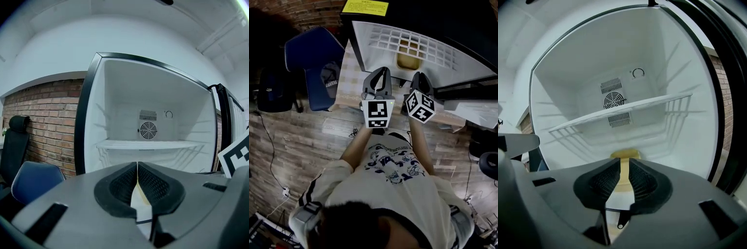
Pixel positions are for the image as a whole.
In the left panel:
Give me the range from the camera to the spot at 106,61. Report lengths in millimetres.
139 millimetres
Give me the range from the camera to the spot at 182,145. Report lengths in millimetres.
172 millimetres
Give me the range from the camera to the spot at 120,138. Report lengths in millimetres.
336 millimetres
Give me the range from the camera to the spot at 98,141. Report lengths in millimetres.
174 millimetres
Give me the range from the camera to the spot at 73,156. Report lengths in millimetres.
520 millimetres
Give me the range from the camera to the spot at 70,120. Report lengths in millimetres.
539 millimetres
